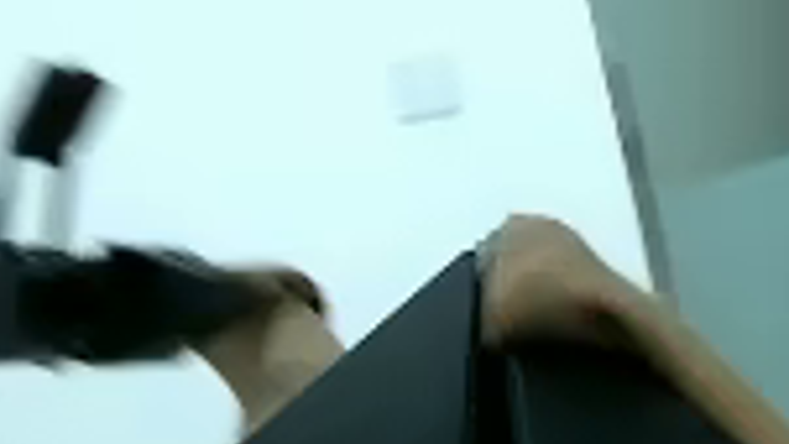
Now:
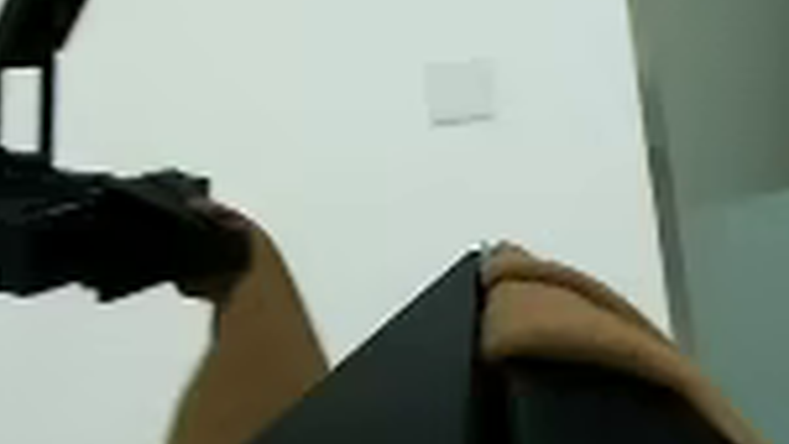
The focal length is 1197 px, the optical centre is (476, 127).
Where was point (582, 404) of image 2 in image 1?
on the gripper
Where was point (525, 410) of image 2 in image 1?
on the gripper
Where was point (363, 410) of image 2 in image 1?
on the gripper
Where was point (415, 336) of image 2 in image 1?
on the gripper
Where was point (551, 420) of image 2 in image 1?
on the gripper
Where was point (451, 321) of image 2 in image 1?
on the gripper
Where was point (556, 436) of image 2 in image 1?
on the gripper
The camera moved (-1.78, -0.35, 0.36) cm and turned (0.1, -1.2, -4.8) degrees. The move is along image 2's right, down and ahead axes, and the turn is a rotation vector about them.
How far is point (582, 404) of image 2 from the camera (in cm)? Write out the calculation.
Match in image 1: it moves with the camera, so can't triangulate
Depth ≈ 11.8 cm
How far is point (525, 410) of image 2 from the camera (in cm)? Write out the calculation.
Match in image 1: it moves with the camera, so can't triangulate
Depth ≈ 12.5 cm
